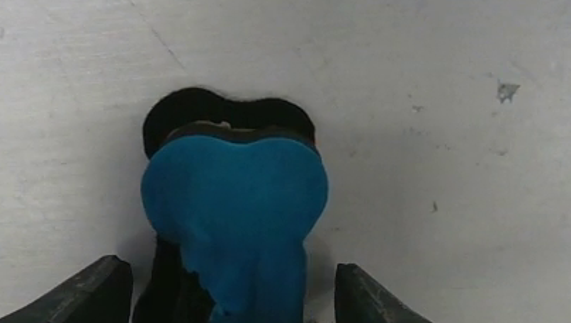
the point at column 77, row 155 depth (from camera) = 5.5 inches
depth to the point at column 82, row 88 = 5.3 inches
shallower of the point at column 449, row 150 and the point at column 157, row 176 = the point at column 157, row 176
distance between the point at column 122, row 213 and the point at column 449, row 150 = 3.1 inches
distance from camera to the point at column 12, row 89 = 5.3 inches
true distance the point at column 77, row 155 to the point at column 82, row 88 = 0.6 inches
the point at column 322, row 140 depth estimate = 5.6 inches
